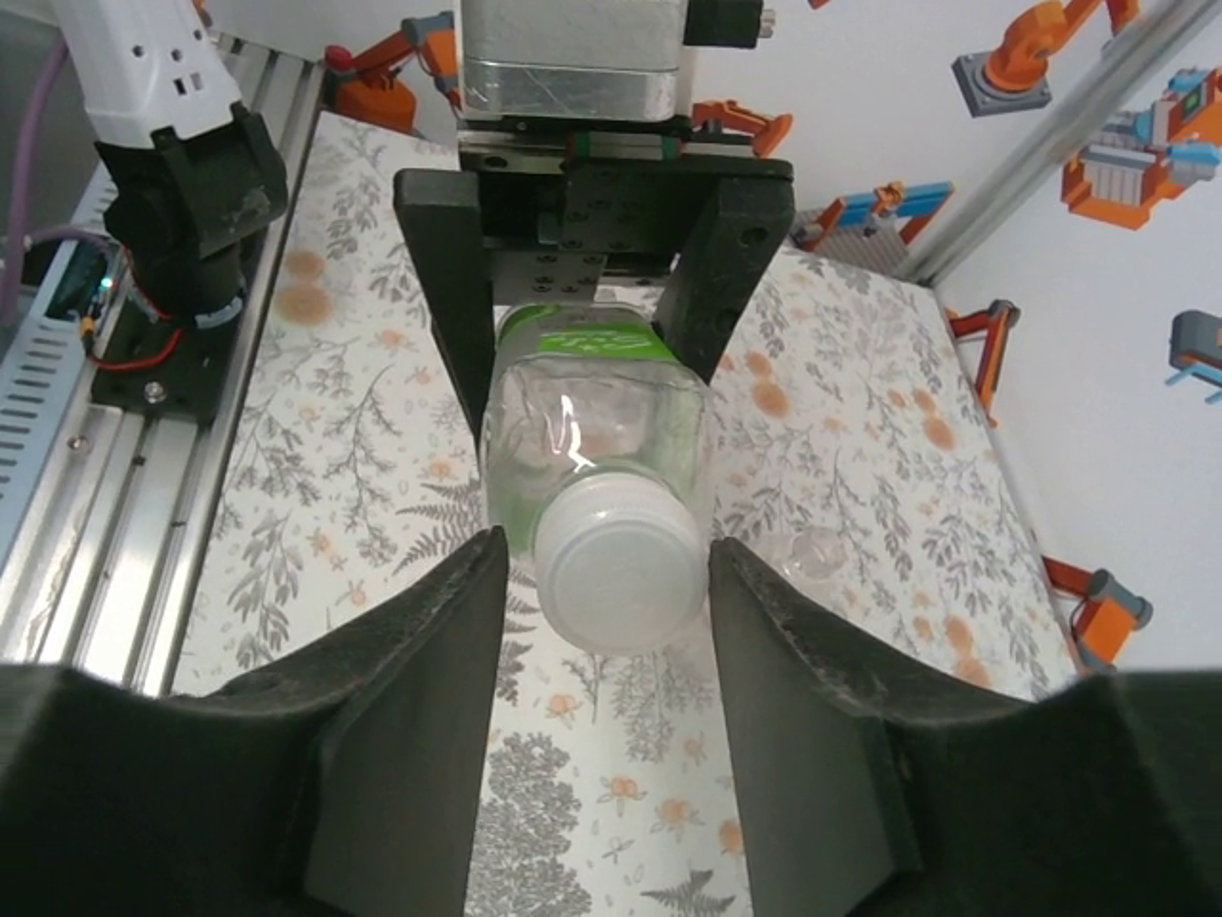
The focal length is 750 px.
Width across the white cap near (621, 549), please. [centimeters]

around 3.1 cm

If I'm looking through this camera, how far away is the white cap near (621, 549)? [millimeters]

around 136 mm

